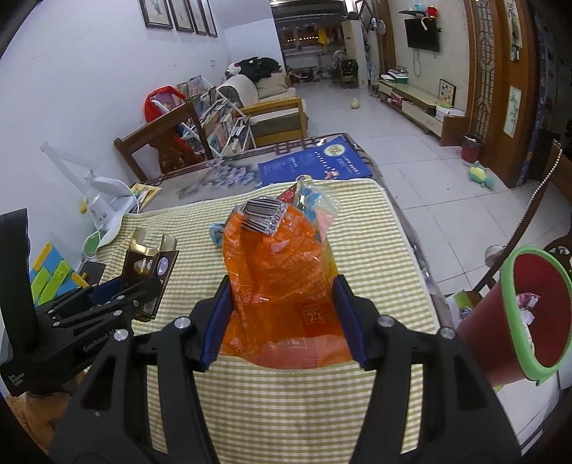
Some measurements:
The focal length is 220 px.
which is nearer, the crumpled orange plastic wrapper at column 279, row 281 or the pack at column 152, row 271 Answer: the crumpled orange plastic wrapper
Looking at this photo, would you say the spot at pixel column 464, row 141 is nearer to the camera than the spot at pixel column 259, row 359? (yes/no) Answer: no
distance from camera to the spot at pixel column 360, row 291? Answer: approx. 0.294m
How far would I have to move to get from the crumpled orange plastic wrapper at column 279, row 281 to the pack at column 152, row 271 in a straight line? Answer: approx. 0.129m
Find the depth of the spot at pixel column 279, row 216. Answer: approx. 0.126m
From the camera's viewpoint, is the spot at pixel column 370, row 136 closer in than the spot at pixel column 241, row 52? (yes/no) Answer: yes
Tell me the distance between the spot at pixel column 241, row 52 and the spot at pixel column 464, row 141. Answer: approx. 3.315m
